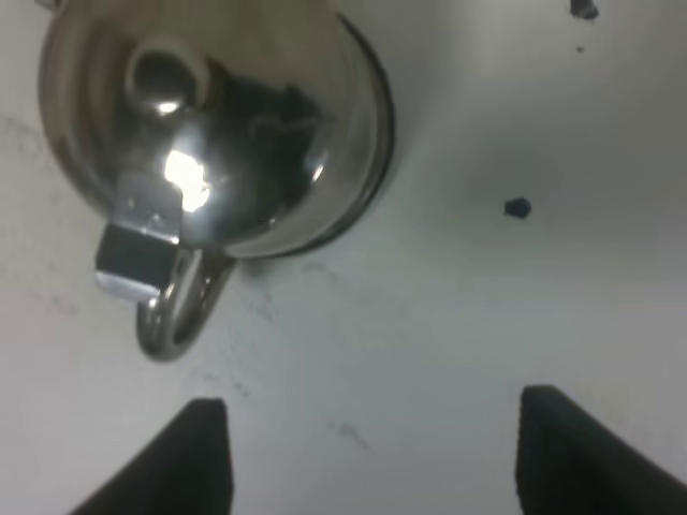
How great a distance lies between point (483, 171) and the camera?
23.4 centimetres

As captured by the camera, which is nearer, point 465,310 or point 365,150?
point 365,150

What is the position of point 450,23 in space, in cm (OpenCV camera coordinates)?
(3.8, -8.4, 23.0)

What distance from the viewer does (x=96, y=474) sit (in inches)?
9.95

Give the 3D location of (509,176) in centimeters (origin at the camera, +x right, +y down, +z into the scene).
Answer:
(6.0, -3.1, 23.3)

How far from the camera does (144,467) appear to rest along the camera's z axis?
0.308 ft

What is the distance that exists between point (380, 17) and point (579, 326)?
0.13 metres

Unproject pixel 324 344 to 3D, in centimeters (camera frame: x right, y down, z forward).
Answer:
(-0.6, 3.1, 24.3)

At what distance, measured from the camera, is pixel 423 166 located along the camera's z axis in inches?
9.29

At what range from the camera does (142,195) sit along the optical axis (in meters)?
0.15

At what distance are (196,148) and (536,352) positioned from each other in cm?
15.0

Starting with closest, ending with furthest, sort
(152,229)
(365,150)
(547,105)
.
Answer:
(152,229) → (365,150) → (547,105)

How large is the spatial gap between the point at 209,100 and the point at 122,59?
2.2 centimetres

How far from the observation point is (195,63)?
0.13 metres

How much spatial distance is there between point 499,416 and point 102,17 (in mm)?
183

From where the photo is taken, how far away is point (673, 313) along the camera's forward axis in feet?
0.76

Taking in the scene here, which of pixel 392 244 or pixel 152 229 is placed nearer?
pixel 152 229

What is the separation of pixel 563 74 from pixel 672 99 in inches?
1.52

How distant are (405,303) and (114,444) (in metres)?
0.12

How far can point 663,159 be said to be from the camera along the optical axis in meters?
0.23

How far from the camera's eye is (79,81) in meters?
0.15

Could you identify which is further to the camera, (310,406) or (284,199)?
(310,406)

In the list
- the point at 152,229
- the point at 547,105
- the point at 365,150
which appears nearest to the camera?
the point at 152,229
